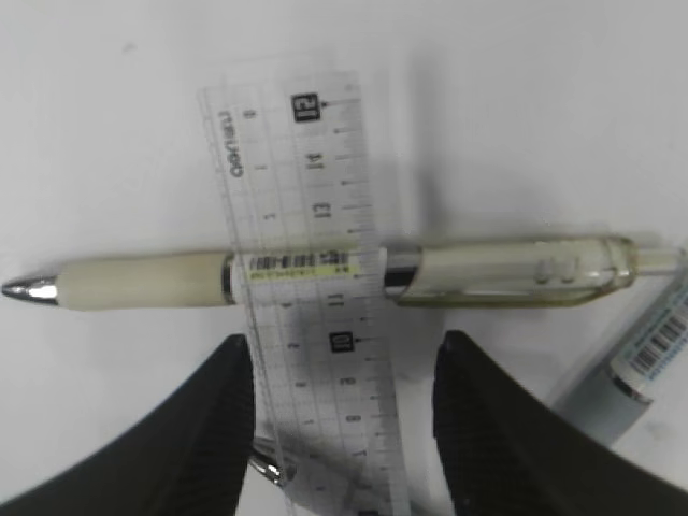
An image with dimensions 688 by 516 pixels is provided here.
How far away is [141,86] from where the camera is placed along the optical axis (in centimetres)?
10.8

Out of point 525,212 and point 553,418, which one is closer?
point 553,418

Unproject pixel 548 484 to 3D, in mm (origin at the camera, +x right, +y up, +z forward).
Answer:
(25, -30, 65)

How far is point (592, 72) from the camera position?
0.101m

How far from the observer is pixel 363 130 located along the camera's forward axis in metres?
0.098

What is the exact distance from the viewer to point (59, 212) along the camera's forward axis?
0.120m

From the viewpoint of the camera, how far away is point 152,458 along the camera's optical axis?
0.072m

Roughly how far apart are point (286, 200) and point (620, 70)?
0.224 feet

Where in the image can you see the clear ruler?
(312,290)

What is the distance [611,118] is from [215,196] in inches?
3.24

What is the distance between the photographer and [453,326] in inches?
4.89

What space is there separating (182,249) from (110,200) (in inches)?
0.74

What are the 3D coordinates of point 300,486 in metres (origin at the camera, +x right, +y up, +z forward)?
(-0.011, -0.061, 0.131)

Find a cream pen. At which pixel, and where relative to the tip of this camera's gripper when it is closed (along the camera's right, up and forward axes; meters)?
(152,280), offset (-0.041, 0.016, -0.006)

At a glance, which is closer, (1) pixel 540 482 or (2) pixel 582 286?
(1) pixel 540 482

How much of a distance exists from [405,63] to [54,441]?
136 mm

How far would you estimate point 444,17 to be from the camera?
100 millimetres

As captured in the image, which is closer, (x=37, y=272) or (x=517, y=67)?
(x=517, y=67)

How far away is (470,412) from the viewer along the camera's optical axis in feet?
0.309
